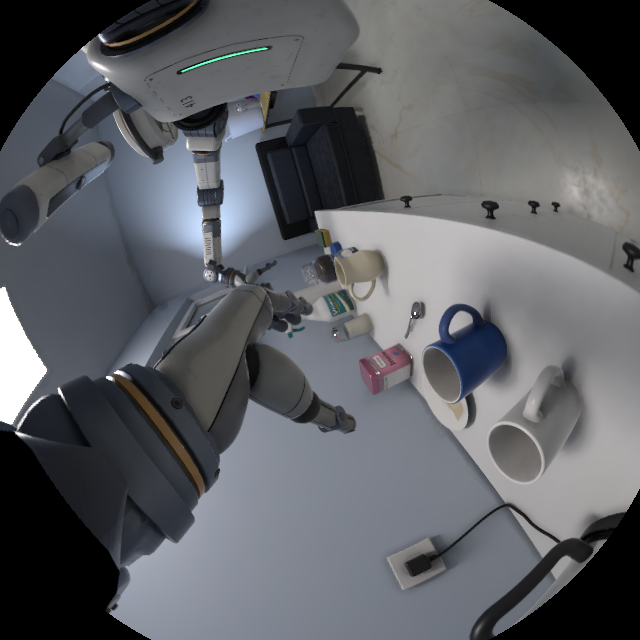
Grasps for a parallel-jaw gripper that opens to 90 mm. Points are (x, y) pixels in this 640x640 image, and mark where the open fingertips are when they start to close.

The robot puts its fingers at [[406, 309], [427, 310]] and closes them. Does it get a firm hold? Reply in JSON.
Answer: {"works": false, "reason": "slips"}

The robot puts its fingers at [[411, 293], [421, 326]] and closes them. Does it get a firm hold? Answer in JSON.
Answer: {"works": true}

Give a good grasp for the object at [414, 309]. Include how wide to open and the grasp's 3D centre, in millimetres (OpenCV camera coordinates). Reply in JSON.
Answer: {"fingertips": [[411, 298], [421, 322]], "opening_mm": 52, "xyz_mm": [189, -19, 397]}

